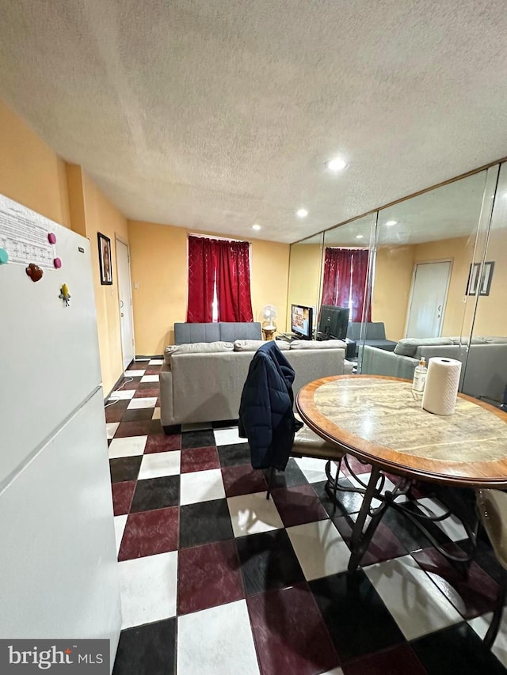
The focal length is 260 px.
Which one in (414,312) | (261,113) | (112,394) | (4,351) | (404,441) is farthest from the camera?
(414,312)

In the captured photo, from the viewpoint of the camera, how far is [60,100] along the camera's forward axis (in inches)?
56.7

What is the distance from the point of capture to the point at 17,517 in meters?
0.47

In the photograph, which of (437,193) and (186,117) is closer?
(186,117)

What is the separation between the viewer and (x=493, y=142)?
1.73 metres

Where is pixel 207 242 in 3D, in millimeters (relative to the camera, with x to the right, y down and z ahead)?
(-827, -1695, 4680)

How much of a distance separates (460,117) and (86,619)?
267 cm

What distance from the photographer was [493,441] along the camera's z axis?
3.38 ft

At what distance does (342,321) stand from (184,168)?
284 centimetres

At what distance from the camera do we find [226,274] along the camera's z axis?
16.1 ft

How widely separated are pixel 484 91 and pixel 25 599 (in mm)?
2423

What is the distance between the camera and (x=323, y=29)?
1.01 meters

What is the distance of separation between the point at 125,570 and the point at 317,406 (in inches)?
46.4

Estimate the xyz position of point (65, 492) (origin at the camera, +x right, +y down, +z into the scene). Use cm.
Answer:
(-45, 37, 63)

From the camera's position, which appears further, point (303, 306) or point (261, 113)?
point (303, 306)

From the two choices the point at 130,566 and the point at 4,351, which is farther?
the point at 130,566

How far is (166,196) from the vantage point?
9.62ft

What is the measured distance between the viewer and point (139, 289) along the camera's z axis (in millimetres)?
4445

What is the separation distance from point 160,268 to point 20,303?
4298 millimetres

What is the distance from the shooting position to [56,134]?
1.78m

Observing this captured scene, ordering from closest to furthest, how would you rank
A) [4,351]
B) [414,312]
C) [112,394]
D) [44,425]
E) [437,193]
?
[4,351] → [44,425] → [437,193] → [112,394] → [414,312]

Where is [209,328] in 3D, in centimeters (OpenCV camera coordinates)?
(-77, -17, 461)

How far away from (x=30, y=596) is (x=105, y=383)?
8.85 ft
